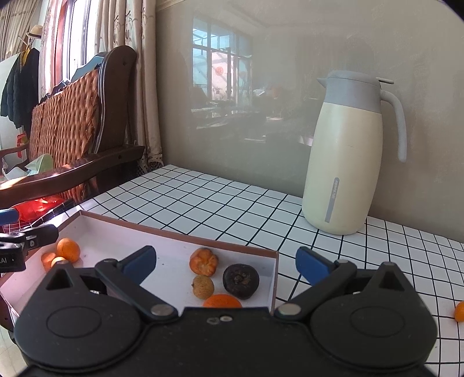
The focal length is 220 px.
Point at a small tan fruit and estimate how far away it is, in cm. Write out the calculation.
Location: (203, 286)
Endpoints: (192, 284), (214, 291)
Size in pixels = sqrt((214 - 192)^2 + (291 - 284)^2) = 23 px
Actual size ≈ 2.6 cm
Distance = focal length * actual size / size in pixels = 220 * 2.6 / 23 = 24.9 cm
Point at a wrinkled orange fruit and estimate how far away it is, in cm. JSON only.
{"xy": [204, 262], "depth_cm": 25.6}
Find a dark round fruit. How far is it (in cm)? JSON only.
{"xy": [241, 280], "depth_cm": 23.3}
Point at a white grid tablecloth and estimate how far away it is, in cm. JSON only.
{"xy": [220, 200], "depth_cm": 45.4}
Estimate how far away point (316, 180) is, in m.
0.336
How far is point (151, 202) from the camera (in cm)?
44.4
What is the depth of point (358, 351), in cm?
3.5
